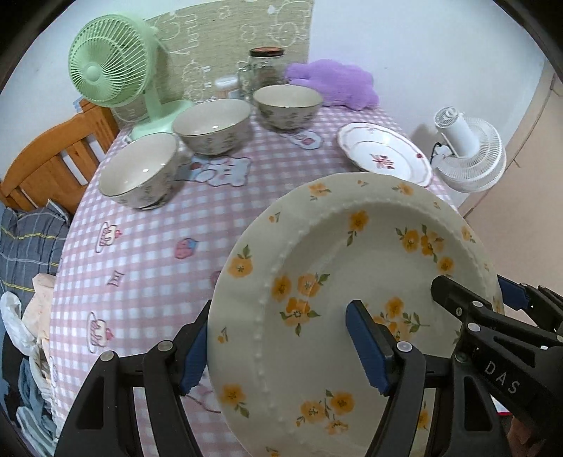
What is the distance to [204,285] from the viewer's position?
0.732 feet

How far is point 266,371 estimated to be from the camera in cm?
8.6

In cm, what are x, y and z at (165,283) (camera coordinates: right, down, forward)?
(-13.6, 4.3, 22.1)

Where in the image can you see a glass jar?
(263, 69)

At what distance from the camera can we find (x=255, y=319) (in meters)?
0.093

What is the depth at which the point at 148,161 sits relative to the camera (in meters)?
0.265

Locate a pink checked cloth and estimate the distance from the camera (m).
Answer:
(151, 246), 0.242 m

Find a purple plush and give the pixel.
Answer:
(330, 86)

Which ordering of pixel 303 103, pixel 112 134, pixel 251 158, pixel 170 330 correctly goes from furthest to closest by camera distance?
pixel 112 134
pixel 303 103
pixel 251 158
pixel 170 330

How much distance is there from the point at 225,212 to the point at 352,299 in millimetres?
201

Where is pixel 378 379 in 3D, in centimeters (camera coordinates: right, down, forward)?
(3.6, 5.1, 6.6)

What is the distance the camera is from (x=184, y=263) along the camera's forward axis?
0.766 feet

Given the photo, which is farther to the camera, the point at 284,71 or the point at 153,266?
the point at 284,71

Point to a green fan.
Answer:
(112, 74)

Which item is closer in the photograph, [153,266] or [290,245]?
[290,245]

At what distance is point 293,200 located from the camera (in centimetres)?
11.8

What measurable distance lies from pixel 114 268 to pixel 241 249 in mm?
241

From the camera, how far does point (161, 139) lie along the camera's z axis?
0.250 meters

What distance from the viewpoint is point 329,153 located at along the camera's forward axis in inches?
13.21

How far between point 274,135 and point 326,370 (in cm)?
37.0

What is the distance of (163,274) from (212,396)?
148 millimetres
